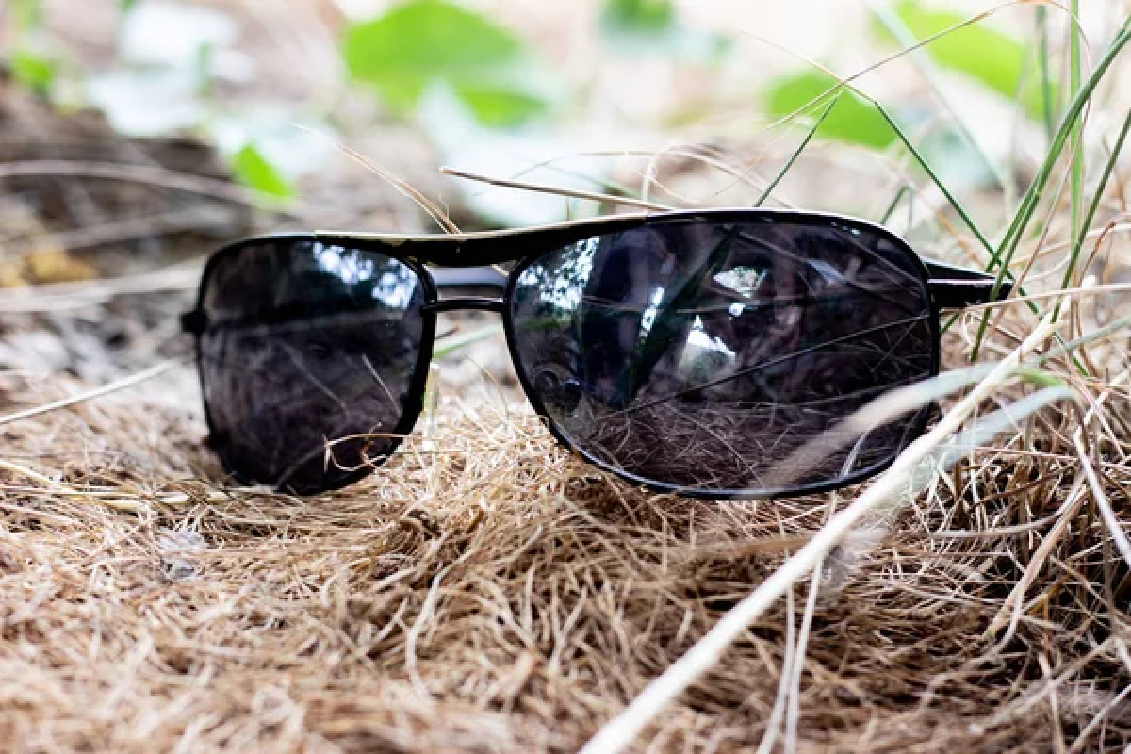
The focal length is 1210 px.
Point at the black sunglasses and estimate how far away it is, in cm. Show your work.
Location: (585, 345)
Endpoints: (200, 351), (1009, 289)
Size in the image = √((1009 - 200)² + (351 - 289)²) = 811 px
Physical size ≈ 12.2 cm
Depth = focal length · physical size / size in the image = 1210 · 12.2 / 811 = 18.2 cm
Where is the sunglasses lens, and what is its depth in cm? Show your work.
Location: (726, 349)
Endpoints: (515, 349), (934, 353)
Size in the image = √((934 - 515)² + (353 - 349)²) = 419 px
Physical size ≈ 6.2 cm
Depth = focal length · physical size / size in the image = 1210 · 6.2 / 419 = 17.9 cm
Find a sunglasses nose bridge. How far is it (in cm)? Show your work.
Location: (466, 304)
Endpoints: (423, 308), (506, 304)
Size in the image = √((506 - 423)² + (308 - 304)²) = 83 px
Physical size ≈ 1.3 cm
Depth = focal length · physical size / size in the image = 1210 · 1.3 / 83 = 19.0 cm
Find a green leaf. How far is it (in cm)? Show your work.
Location: (837, 117)
Endpoints: (771, 83), (894, 138)
Size in the image = √((894 - 771)² + (138 - 83)²) = 135 px
Physical size ≈ 3.7 cm
Depth = focal length · physical size / size in the image = 1210 · 3.7 / 135 = 33.2 cm
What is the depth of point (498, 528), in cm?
16.8
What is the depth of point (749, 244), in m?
0.18
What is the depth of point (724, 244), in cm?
17.8
